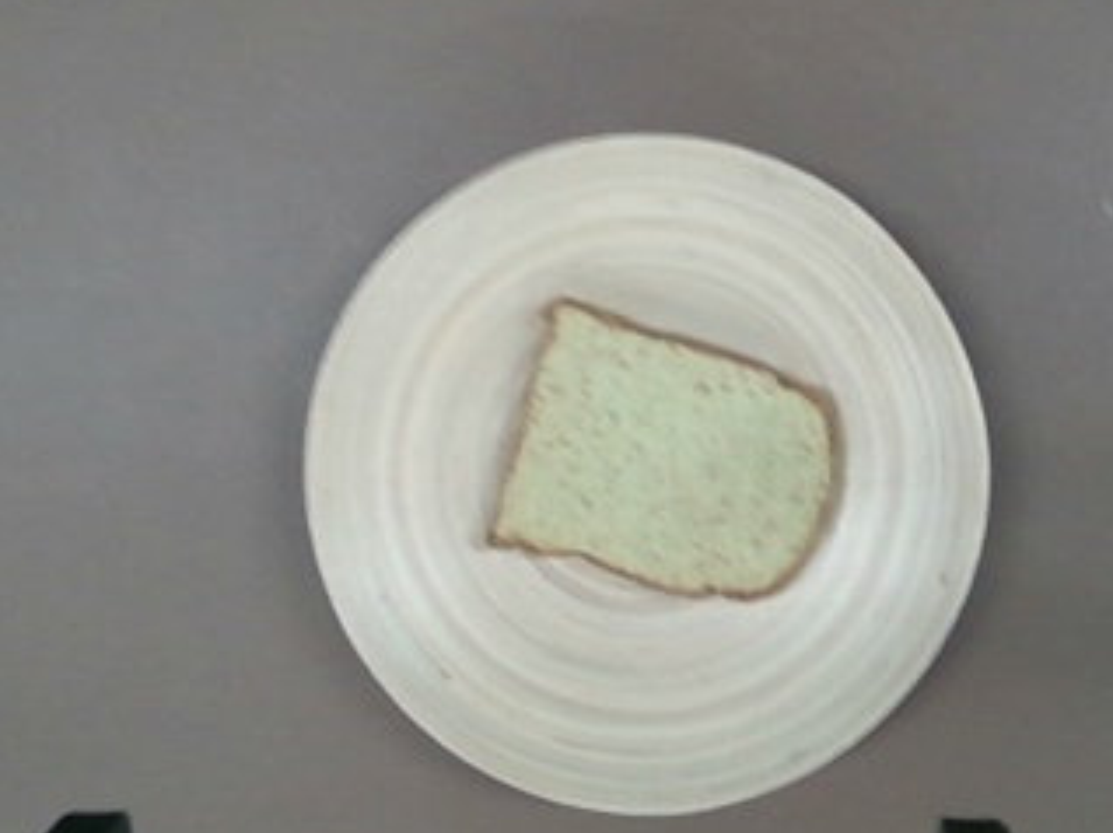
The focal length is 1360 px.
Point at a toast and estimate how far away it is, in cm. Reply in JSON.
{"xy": [663, 449], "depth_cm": 61.8}
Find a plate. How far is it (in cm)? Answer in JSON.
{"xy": [435, 582], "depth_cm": 63.3}
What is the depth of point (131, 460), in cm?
65.1
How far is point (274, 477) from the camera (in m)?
0.651
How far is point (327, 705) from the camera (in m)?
0.652
